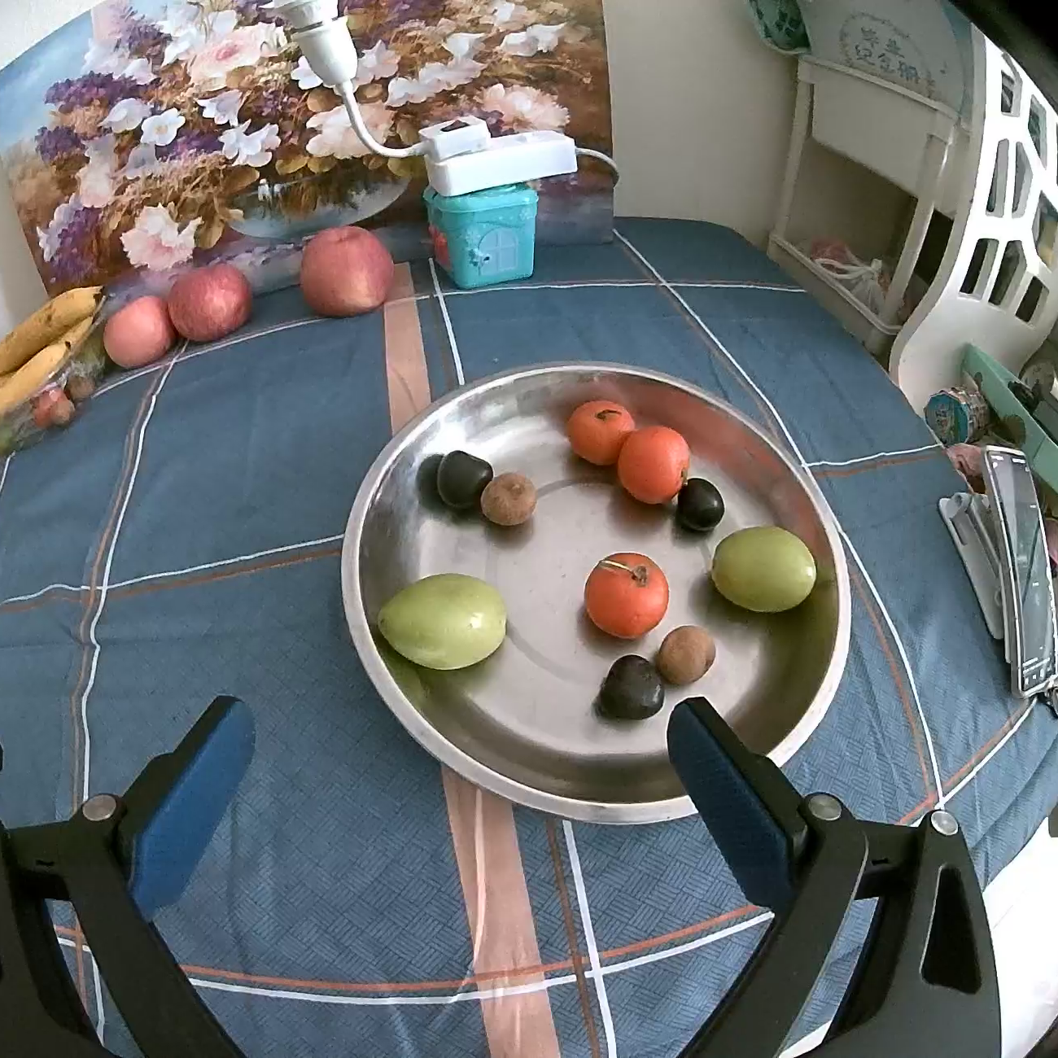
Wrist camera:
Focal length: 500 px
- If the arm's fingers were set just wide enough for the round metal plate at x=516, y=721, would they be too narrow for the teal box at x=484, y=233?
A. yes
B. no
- B
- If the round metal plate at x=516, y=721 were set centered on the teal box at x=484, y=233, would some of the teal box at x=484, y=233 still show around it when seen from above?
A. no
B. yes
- A
